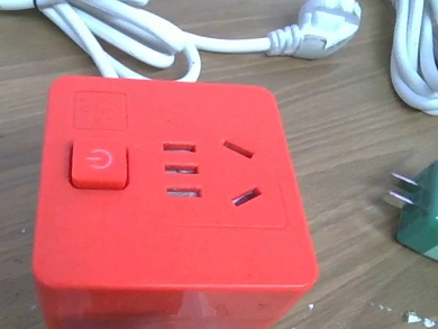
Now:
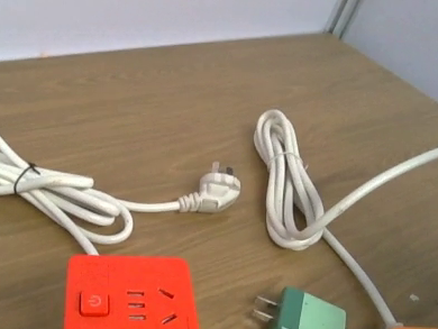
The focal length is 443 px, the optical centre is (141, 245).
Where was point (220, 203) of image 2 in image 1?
[329, 42]
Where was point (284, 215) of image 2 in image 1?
[421, 62]
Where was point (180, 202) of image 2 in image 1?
[271, 39]
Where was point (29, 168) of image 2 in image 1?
out of view
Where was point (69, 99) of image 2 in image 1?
out of view
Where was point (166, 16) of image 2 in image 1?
out of view
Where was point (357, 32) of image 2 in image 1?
out of view
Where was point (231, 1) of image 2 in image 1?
out of view
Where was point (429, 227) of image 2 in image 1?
out of view
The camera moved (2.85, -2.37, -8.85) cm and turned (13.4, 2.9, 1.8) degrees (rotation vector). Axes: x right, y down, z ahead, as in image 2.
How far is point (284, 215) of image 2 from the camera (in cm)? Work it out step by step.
In image 1: (421, 62)
Lens distortion: too large to triangulate
Depth ≈ 37.4 cm
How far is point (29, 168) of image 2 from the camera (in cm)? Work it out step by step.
In image 1: out of view, so can't triangulate
Depth ≈ 34.2 cm
